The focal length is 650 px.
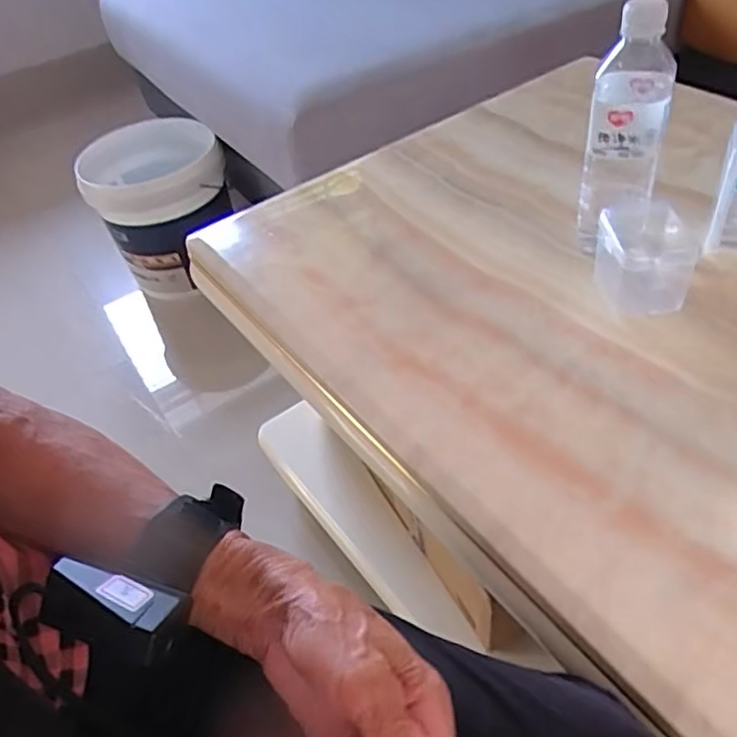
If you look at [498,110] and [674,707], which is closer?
[674,707]

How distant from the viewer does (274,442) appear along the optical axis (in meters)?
0.97

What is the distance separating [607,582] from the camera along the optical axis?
0.40 m

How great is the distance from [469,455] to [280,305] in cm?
26.0

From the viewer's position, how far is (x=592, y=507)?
432 mm

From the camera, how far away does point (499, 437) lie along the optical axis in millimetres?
487

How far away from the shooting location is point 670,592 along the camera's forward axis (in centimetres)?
38.5

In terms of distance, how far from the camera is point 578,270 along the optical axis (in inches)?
24.16

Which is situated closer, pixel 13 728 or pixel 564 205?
pixel 13 728

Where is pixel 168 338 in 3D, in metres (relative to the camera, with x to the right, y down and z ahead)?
(-0.450, -0.066, 1.489)

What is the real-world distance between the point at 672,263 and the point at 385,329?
25.7 cm

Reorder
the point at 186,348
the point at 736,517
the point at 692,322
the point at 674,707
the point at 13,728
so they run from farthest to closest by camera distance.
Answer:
the point at 186,348
the point at 692,322
the point at 736,517
the point at 674,707
the point at 13,728

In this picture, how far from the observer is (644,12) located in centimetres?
49.9

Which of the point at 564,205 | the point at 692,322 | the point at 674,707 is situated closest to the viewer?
the point at 674,707

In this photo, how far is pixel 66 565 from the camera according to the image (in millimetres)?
314

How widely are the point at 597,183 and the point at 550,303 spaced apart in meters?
0.16

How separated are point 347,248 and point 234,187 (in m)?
0.80

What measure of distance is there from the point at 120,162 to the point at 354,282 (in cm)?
100.0

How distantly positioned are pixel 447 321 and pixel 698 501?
0.26 meters

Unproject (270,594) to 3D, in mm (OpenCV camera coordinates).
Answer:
(-47, 109, 313)

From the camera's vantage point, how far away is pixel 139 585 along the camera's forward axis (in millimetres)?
304

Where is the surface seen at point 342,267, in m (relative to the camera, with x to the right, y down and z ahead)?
(-0.026, -0.102, 0.668)

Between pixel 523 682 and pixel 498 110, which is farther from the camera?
pixel 498 110
